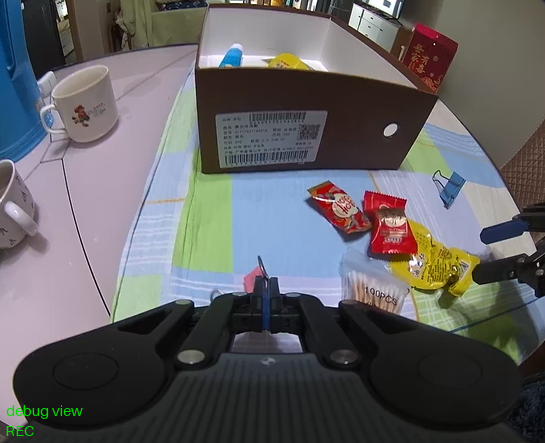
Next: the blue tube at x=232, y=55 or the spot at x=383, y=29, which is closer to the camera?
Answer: The blue tube at x=232, y=55.
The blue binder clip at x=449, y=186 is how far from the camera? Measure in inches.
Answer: 11.4 in.
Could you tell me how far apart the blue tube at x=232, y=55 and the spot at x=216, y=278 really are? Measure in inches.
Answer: 15.4 in.
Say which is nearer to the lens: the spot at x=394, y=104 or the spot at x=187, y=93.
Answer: The spot at x=394, y=104.
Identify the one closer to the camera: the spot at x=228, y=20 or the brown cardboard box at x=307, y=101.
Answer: The brown cardboard box at x=307, y=101.
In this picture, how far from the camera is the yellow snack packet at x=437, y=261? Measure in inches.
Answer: 9.0 in.
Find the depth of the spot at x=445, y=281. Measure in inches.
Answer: 8.4 in.
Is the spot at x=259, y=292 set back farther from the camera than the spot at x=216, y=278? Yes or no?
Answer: No.
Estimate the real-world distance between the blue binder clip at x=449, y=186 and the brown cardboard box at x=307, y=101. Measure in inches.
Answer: 9.0 in.
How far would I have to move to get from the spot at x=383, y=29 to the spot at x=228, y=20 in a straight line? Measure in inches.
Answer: 126.8 in.
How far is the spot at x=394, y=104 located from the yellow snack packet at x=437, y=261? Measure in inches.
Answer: 6.5 in.
